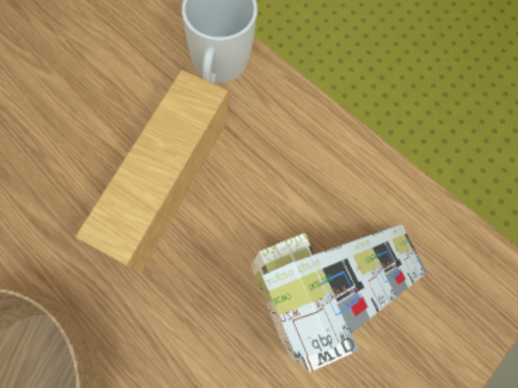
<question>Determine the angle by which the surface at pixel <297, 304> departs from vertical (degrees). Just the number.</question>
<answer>48</answer>
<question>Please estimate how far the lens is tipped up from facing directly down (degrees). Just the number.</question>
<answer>16</answer>
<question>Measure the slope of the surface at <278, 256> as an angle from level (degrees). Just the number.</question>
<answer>0</answer>
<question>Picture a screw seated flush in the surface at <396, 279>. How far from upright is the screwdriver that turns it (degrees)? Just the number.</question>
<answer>48</answer>
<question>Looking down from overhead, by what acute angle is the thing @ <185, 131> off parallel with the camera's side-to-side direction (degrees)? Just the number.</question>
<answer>64</answer>
